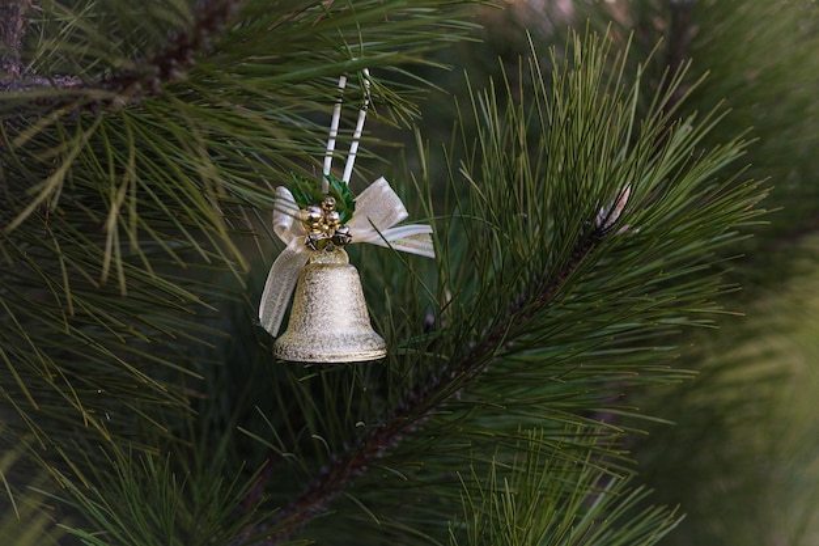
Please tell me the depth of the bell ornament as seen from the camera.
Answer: Roughly 63 centimeters from the viewpoint.
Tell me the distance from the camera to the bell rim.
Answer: It's roughly 62 centimeters from the lens.
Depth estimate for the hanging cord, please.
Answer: 62 centimeters or so.
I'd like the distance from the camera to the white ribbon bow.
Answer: It's 64 centimeters away.
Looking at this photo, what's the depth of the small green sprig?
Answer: Looks like 62 centimeters.
